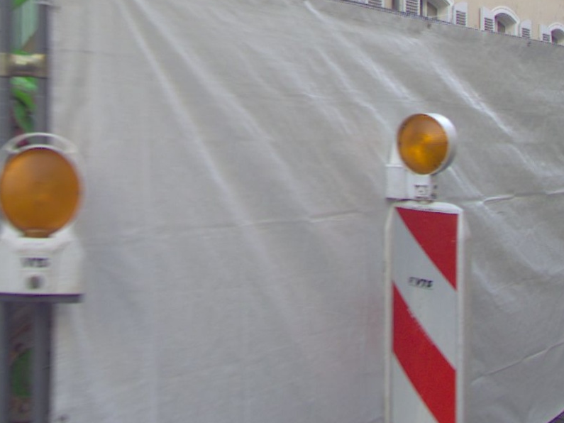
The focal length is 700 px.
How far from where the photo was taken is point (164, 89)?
1.67 meters

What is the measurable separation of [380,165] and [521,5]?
1401 cm

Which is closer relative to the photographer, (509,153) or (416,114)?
(416,114)

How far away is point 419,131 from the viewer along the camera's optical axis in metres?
2.63

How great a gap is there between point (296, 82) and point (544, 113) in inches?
72.2

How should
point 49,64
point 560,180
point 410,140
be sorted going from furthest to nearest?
point 560,180 > point 410,140 > point 49,64

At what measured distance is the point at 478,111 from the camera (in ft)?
10.2

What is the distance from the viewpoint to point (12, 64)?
5.37ft

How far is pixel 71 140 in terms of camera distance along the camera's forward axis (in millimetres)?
1538

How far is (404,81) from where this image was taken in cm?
275

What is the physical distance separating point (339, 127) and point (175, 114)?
86cm

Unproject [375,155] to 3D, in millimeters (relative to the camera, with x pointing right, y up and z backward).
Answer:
(333, 202, -2677)

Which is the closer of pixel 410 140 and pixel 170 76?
pixel 170 76

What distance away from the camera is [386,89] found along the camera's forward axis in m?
2.67

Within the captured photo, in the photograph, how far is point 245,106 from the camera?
76.2 inches

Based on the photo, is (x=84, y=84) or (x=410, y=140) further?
(x=410, y=140)

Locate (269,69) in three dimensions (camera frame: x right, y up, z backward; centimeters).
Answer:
(-4, 41, -209)

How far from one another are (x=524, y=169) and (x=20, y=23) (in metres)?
2.51

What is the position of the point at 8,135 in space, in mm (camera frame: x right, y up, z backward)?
(-641, 167, -1575)

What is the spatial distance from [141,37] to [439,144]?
126 centimetres

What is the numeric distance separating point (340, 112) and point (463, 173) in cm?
80

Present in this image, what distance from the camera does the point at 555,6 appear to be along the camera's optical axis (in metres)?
16.7

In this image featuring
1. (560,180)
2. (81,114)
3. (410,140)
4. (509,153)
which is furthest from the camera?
(560,180)
